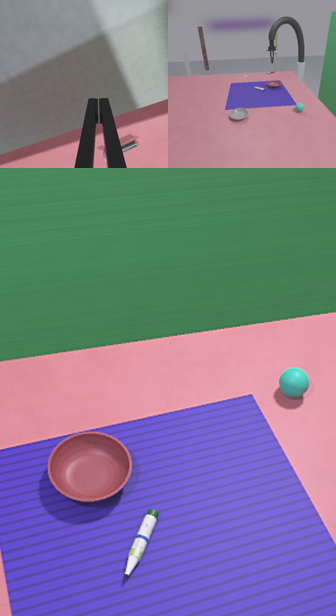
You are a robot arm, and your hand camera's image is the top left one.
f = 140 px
Question: Tell me the distance from the viewpoint to the bolt at (125, 147).
Answer: 9 inches.

Question: Judging by depth only, is the spot at (74, 120) nearer to the viewer than the spot at (122, 47)? (yes/no)
Answer: No.

Question: Depth reading at the spot at (159, 95)?
Answer: 46 inches.

Question: Under 100 inches from the camera, the spot at (92, 92)? (yes/no)
Answer: Yes.

Question: What distance separates the spot at (162, 42) from the camera?
Answer: 35 inches.

Question: Farther one, the spot at (147, 32) or the spot at (69, 90)?
Answer: The spot at (69, 90).

Question: How much is the distance from the bolt at (125, 147) to the spot at (122, 47)?
Answer: 31 inches.

